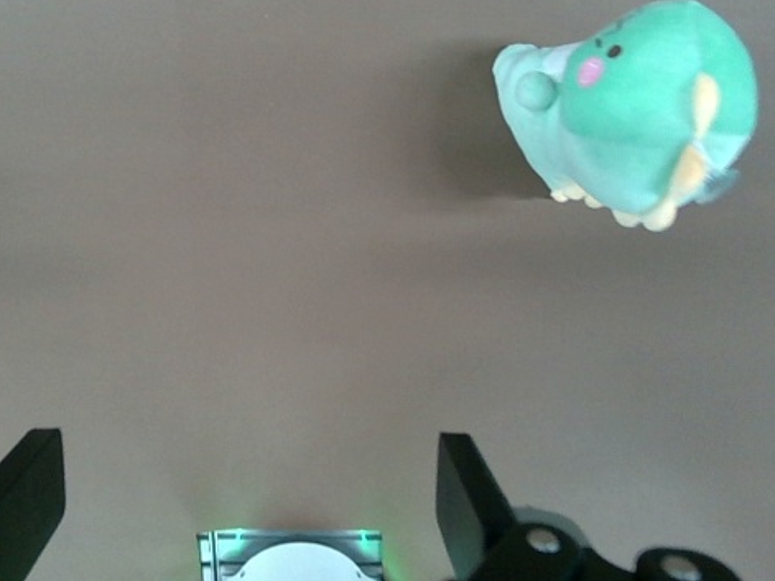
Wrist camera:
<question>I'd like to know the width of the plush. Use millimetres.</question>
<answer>roughly 165 millimetres</answer>
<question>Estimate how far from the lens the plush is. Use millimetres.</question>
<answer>roughly 355 millimetres</answer>
